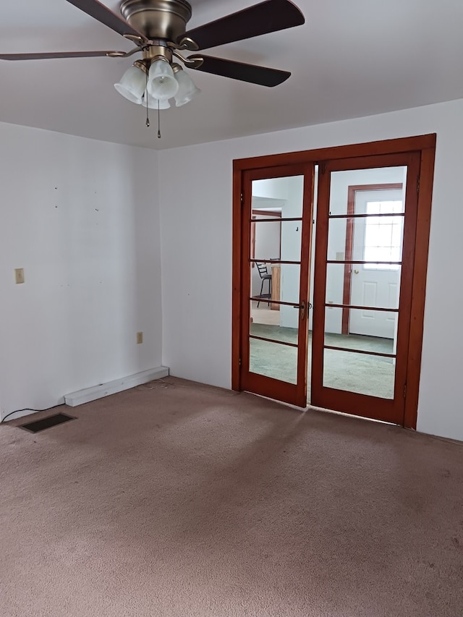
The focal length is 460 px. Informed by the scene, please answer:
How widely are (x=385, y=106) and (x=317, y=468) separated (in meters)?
2.40

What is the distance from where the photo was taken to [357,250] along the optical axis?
3459 millimetres

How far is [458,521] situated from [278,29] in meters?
2.39

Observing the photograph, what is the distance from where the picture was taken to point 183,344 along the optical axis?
4.65 meters

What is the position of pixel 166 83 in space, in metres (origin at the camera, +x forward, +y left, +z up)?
(1.72, 0.25, 0.85)

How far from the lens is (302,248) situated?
369 cm

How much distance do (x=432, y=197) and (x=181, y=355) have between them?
2.75 m

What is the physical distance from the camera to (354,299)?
11.6 feet

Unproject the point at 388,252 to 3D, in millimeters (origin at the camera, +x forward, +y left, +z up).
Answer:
(3340, -1147, 413)

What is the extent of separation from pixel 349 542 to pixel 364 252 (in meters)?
2.04

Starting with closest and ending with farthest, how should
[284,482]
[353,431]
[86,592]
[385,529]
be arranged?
[86,592] < [385,529] < [284,482] < [353,431]

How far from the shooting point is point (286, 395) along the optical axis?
155 inches

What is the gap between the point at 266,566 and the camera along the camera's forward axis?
2010 millimetres

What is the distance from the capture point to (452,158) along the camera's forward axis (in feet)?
9.85

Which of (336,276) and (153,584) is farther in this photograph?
(336,276)

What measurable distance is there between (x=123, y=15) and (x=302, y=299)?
2489 millimetres

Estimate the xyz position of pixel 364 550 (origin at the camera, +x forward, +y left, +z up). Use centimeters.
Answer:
(212, -62, -112)

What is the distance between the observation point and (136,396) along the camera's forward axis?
4.16 metres

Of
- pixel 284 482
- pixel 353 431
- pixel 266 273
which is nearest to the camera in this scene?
pixel 284 482

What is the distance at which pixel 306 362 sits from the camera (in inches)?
149

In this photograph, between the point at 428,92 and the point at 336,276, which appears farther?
the point at 336,276

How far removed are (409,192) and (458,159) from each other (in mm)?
361
